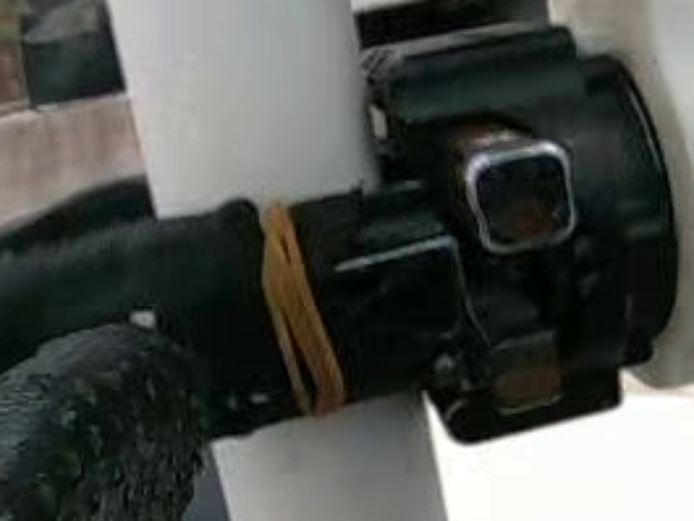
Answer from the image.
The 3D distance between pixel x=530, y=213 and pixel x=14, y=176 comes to 115 cm.
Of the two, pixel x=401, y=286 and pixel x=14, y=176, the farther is pixel x=14, y=176.
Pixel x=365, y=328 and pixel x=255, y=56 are 4 cm apart.
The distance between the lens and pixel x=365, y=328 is 14 cm.
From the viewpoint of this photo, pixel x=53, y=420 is 8 cm away.
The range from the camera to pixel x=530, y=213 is 14 cm.
